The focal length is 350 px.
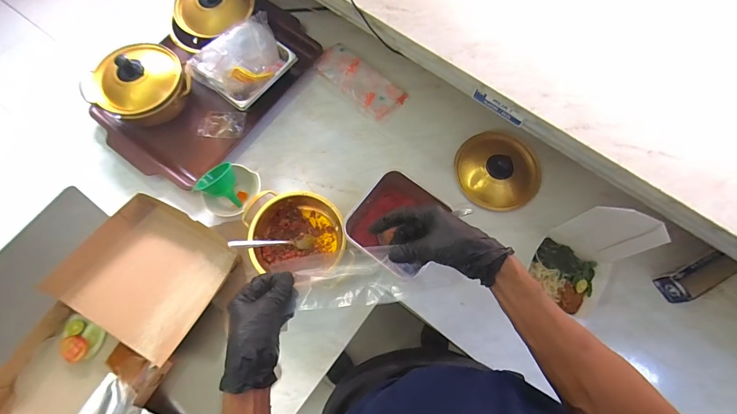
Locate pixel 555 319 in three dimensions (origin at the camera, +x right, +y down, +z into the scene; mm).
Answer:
(191, 116, 357)

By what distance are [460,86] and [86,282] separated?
29.75 inches

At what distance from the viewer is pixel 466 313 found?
65.7cm

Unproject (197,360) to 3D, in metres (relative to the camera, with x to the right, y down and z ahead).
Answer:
(-0.323, 0.290, 0.651)

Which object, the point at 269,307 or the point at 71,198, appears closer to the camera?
the point at 269,307

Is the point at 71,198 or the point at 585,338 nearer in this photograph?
the point at 585,338

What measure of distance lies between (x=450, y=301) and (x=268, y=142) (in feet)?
1.653

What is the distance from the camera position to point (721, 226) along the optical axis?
0.498 m

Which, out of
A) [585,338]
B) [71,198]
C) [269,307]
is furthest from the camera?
[71,198]

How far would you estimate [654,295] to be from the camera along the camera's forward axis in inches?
26.44

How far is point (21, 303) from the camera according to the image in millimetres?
681

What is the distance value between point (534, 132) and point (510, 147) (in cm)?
15.3

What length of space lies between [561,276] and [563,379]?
34.9cm

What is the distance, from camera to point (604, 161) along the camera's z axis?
52.9 cm

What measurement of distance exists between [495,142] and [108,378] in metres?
0.870

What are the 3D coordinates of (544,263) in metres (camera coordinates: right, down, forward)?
(0.331, 0.106, 0.656)

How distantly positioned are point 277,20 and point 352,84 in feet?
0.768

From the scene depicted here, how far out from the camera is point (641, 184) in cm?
52.3

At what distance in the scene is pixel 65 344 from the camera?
2.057ft

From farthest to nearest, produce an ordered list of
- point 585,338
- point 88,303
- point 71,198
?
point 71,198 > point 88,303 > point 585,338

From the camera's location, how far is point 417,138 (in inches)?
30.78

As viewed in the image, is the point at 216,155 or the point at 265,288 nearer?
the point at 265,288

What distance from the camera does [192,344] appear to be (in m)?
0.647
